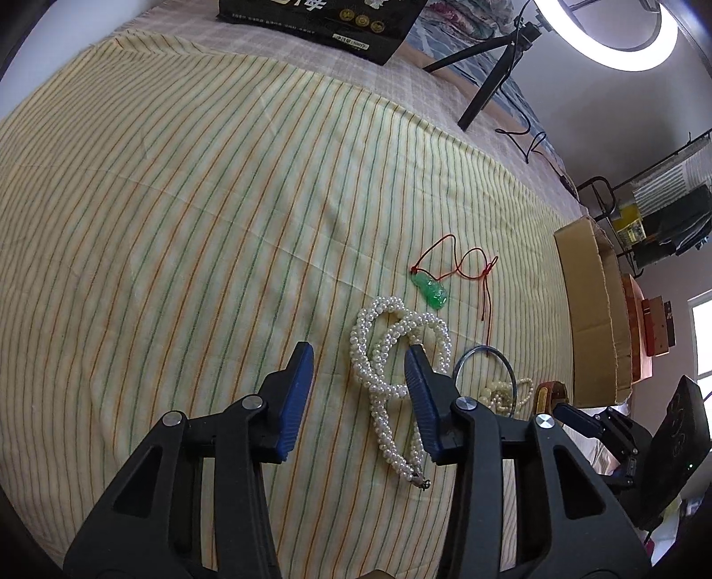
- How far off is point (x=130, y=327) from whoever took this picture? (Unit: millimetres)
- Its depth is about 94 millimetres.
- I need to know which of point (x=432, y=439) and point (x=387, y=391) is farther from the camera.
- Point (x=387, y=391) sits farther back.
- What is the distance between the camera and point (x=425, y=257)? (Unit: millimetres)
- Estimated at 187 millimetres.
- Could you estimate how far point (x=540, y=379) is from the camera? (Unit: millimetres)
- Point (x=540, y=379) sits about 213 millimetres away.
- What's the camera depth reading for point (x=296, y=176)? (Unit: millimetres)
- The camera is 157 millimetres from point (x=296, y=176).
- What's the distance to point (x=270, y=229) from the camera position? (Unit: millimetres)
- It's about 141 millimetres away.
